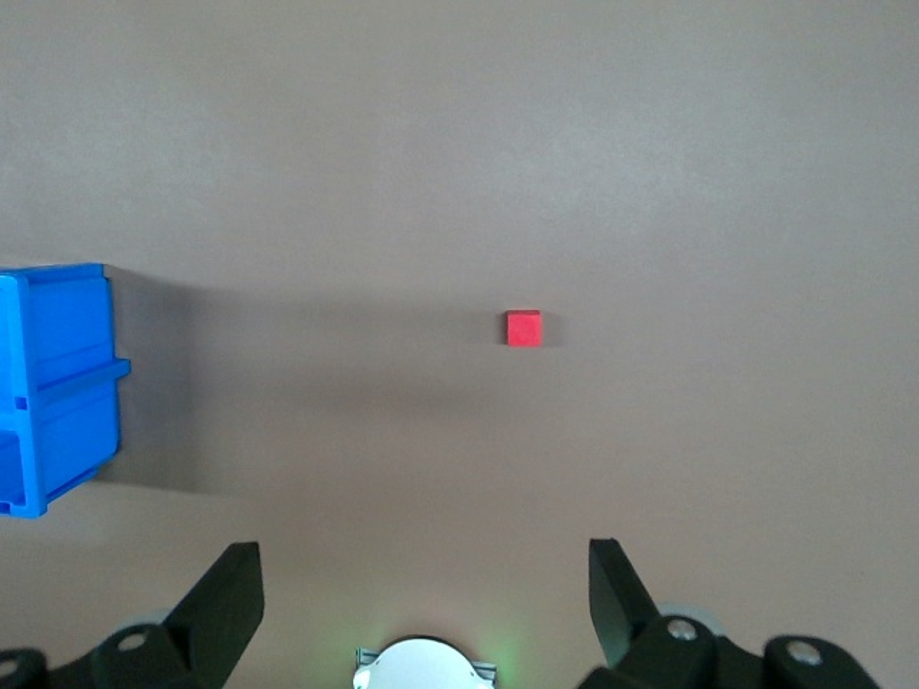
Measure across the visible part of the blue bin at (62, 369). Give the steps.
Real span ≈ 25.0 cm
Opposite edges: (64, 266), (64, 493)
Apparent span = 493 - 266 = 227 px
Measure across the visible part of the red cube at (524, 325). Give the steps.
Real span ≈ 3.9 cm
Opposite edges: (524, 310), (524, 346)
Apparent span = 346 - 310 = 36 px
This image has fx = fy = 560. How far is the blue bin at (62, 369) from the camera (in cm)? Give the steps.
Distance = focal length × real span / apparent span = 560 × 25.0 / 227 = 61.7 cm
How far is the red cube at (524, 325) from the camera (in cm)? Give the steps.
Distance = focal length × real span / apparent span = 560 × 3.9 / 36 = 60.7 cm
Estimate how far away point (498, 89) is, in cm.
58.0
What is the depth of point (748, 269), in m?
0.599
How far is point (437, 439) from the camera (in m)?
0.670
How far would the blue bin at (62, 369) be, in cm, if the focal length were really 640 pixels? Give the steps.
Distance = focal length × real span / apparent span = 640 × 25.0 / 227 = 70.5 cm
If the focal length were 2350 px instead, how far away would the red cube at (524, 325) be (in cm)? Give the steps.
Distance = focal length × real span / apparent span = 2350 × 3.9 / 36 = 254.6 cm
